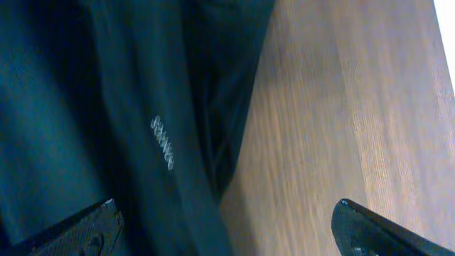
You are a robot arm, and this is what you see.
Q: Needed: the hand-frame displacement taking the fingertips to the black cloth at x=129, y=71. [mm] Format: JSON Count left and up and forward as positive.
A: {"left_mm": 81, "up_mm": 34, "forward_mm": 122}
